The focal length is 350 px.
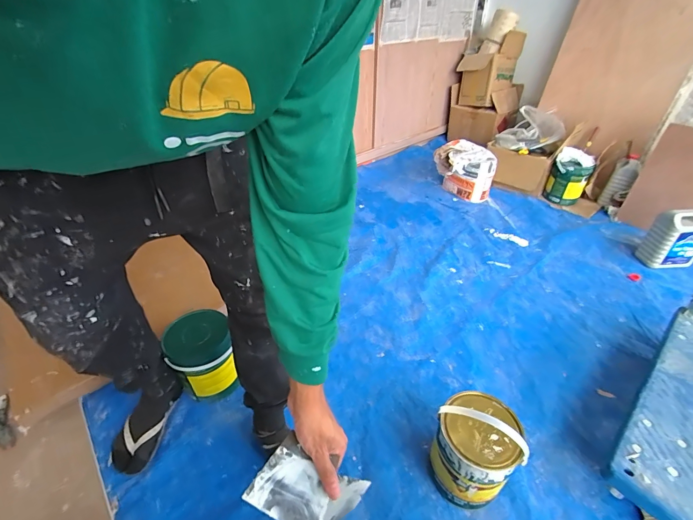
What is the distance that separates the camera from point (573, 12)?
66.98 inches

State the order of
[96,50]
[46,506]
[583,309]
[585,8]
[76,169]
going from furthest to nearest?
[585,8] → [583,309] → [46,506] → [76,169] → [96,50]

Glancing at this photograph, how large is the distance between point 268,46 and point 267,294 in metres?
0.28

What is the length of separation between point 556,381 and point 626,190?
1.14 metres

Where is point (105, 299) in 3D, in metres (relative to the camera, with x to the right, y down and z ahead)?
(-0.419, 0.069, 0.608)

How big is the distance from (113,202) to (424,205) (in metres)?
1.56

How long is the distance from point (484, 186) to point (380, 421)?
128.9 cm

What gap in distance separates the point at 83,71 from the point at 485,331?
123.3cm

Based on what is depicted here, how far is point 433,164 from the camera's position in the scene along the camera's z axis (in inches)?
81.58

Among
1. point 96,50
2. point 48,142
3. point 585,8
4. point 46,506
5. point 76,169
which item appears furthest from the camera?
point 585,8

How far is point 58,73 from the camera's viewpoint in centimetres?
19.0

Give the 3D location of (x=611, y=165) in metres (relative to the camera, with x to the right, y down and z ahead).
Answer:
(1.288, -0.459, 1.692)

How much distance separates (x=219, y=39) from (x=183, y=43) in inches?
0.85

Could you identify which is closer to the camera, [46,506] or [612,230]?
[46,506]

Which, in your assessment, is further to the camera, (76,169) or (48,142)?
(76,169)

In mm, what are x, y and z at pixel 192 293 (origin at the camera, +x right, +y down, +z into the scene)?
(-531, 117, 1207)

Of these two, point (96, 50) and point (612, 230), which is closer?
point (96, 50)

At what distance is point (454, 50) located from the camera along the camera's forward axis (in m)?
2.16

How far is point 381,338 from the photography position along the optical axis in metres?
1.15

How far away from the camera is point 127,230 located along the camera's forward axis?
52.9 cm

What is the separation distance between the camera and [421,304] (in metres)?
1.24

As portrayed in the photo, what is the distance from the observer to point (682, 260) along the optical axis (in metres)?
1.49

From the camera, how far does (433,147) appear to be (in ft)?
8.20
